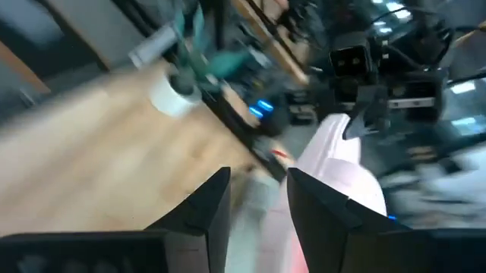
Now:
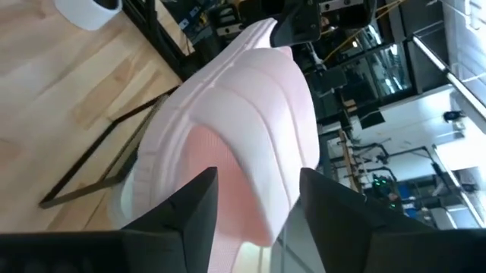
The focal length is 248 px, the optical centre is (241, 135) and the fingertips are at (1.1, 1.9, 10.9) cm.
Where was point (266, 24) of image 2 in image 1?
[340, 123]
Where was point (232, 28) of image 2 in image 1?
[304, 107]
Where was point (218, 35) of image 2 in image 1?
[291, 111]
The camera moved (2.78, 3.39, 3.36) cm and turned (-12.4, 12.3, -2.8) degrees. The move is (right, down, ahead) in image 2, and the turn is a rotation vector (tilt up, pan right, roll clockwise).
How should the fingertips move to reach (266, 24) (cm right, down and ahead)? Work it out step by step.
Match in image 1: (340, 123)
Lens distortion: small
With the camera's turn undone = (340, 123) rotated by (12.4, -12.3, 2.8) degrees = (286, 74)
Shift in y = 74 − 24 = 50 px
Pixels from centre = 74 − 135 = -61 px
Depth = (focal length × move down − pixels from centre × move ahead) ÷ shift = (248 × 3.39 − (-61) × 3.36) ÷ 50 = (840.72 − (-204.96)) ÷ 50 = 1045.68 ÷ 50 = 20.9 cm
Right of the camera = (x − centre x) × depth ÷ focal length = (266 − 241) × 20.9 ÷ 248 = 2.1 cm
Down from the camera = (y − centre y) × depth ÷ focal length = (24 − 135) × 20.9 ÷ 248 = -9.4 cm
Offset = (right, down, depth) − fingertips = (2.1, -9.4, 20.9) − (1.1, 1.9, 10.9) = (1.0, -11.3, 10.0) cm
Between the fingers? no
